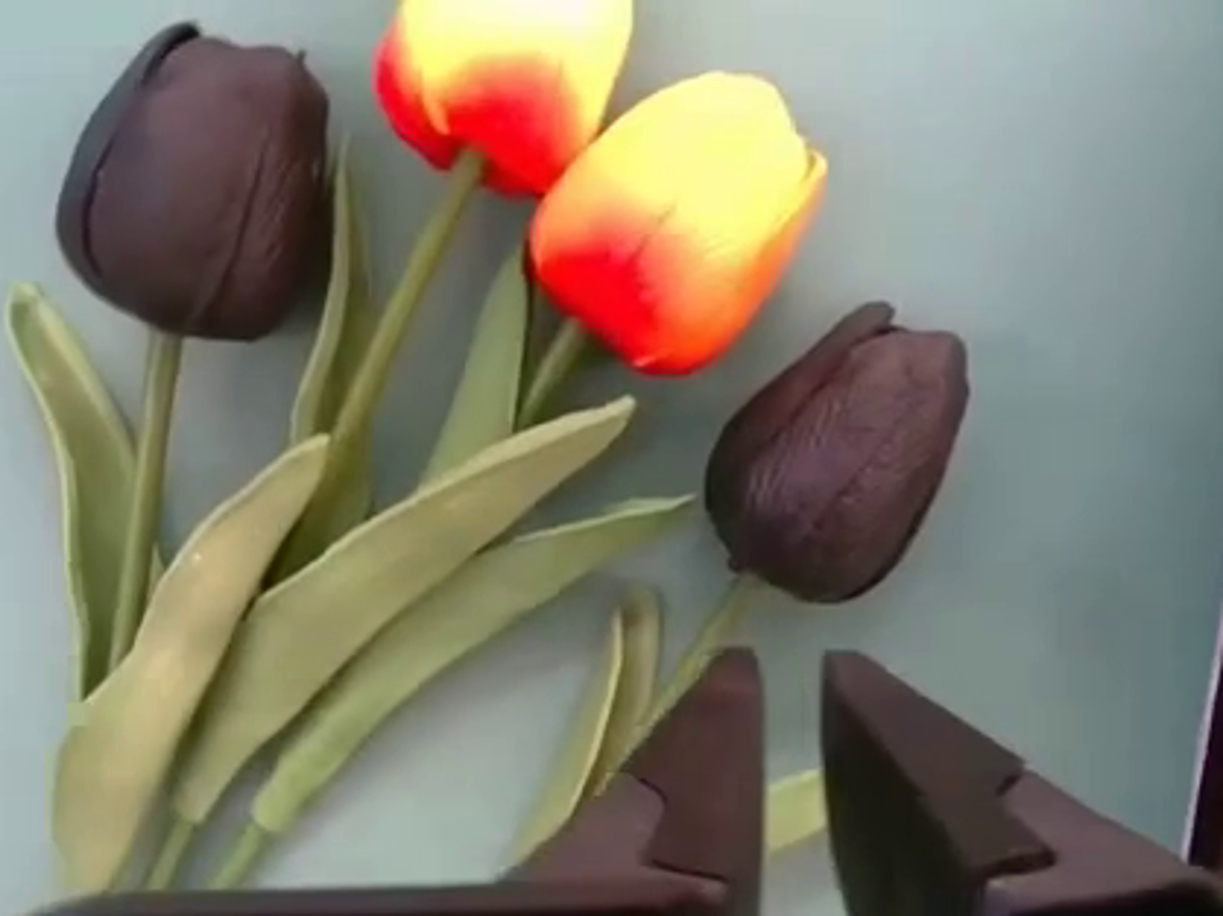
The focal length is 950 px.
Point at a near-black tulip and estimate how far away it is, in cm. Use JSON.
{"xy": [832, 455], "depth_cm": 14.5}
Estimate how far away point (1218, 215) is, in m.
0.152
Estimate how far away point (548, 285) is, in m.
0.141
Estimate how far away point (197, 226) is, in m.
0.134
